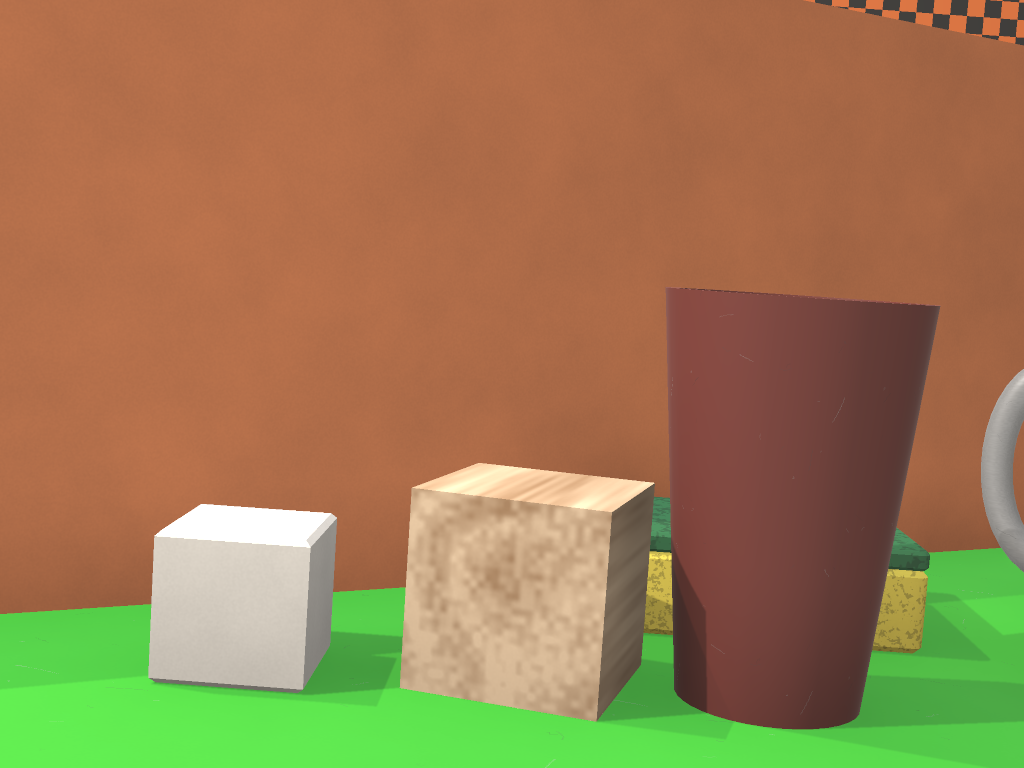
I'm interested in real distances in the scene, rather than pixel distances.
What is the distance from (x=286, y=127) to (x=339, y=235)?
0.124 feet

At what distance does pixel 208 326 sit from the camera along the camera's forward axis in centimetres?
40.5

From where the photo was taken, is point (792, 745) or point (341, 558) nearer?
point (792, 745)

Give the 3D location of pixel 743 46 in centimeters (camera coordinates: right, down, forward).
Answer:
(8.7, -12.6, 49.2)

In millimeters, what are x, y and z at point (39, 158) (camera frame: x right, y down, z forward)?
(-135, -65, 376)

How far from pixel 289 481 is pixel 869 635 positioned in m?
0.188

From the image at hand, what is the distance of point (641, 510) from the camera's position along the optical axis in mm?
357

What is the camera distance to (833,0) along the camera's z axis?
9.482 feet

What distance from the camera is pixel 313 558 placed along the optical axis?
333 millimetres

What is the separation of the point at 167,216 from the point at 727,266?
21.3cm

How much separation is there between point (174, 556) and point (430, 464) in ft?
0.433

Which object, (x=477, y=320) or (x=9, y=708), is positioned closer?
(x=9, y=708)

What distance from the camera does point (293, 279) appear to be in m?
0.417

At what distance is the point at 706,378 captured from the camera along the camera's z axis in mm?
326

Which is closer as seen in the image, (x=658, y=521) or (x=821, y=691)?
(x=821, y=691)

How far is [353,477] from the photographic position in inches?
17.09

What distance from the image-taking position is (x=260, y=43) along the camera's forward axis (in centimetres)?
40.3
